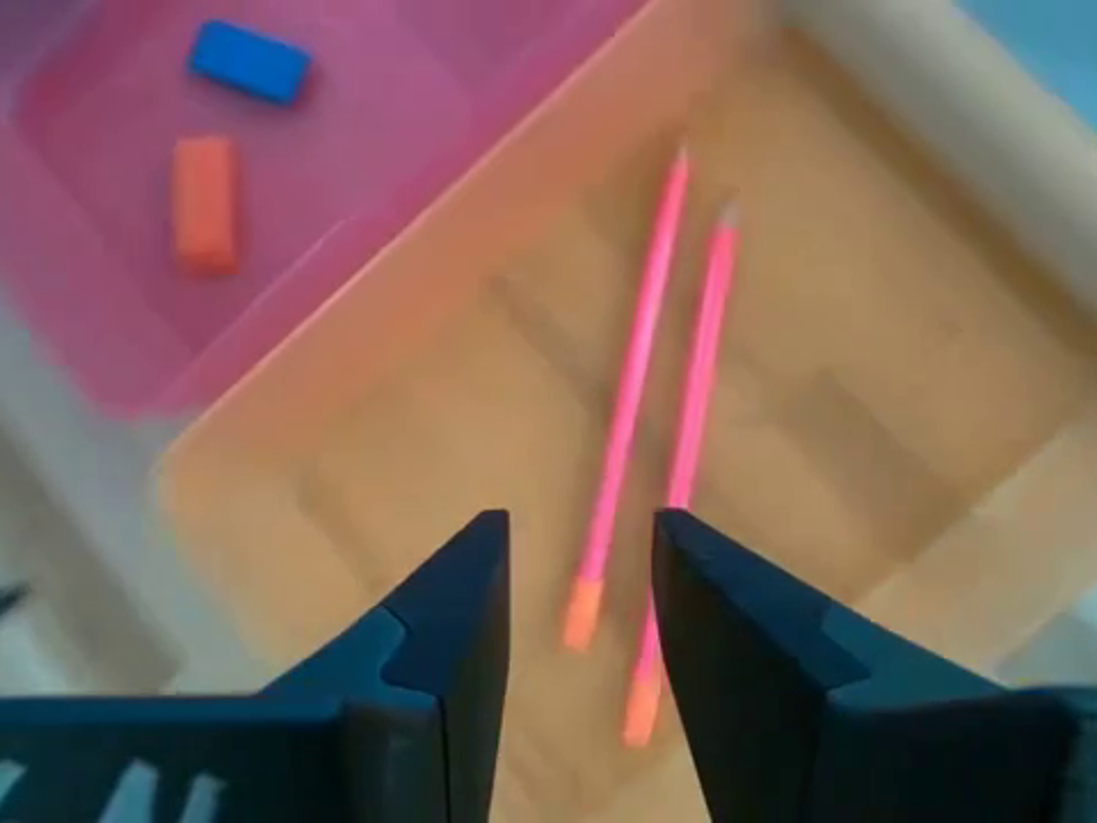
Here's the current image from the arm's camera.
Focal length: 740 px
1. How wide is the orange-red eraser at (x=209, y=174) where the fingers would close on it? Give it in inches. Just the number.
1.0
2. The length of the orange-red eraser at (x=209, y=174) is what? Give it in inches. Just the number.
2.1
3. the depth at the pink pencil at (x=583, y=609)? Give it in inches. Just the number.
10.1
